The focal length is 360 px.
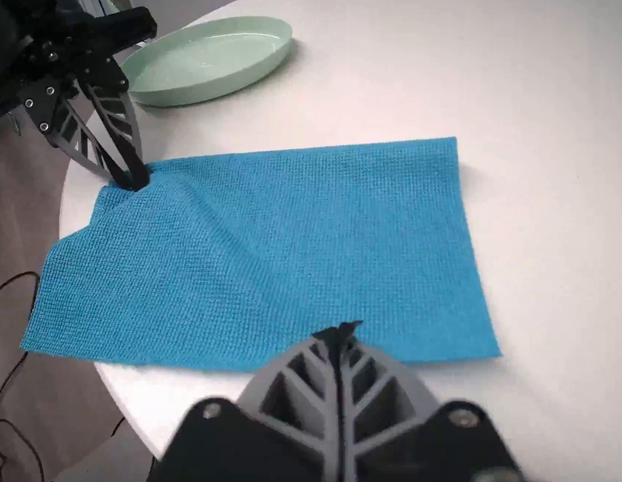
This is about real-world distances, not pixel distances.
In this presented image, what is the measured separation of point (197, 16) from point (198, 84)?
0.81m

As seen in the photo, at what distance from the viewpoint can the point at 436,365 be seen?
13.8 centimetres

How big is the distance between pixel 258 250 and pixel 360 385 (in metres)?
0.12

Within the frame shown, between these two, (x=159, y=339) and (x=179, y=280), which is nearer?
(x=159, y=339)

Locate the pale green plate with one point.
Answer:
(226, 80)

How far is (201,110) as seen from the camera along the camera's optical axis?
305 millimetres

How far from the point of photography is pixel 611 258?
154 mm

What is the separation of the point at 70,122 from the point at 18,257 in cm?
157.2

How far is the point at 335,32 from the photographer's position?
15.14 inches

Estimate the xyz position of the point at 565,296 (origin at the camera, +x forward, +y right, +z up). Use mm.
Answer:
(147, 115, -25)

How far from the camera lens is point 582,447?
0.11m

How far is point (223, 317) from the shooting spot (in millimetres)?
168

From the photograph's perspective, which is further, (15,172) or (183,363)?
(15,172)

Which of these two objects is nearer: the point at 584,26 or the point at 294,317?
the point at 294,317

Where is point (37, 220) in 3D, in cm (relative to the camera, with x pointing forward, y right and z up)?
(151.5, -122.6, 9.4)

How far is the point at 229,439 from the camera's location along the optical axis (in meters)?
0.07

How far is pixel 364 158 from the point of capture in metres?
0.21

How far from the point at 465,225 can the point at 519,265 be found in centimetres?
3.3

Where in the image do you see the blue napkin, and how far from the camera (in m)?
(278, 241), 0.193 m
